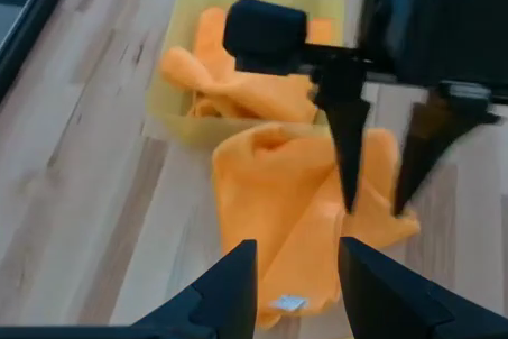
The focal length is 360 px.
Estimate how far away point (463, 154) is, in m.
0.384
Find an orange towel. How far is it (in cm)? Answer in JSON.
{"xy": [277, 188], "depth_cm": 34.4}
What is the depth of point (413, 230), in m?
0.344
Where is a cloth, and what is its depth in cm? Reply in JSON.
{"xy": [238, 95], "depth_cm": 35.4}
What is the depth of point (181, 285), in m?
0.347
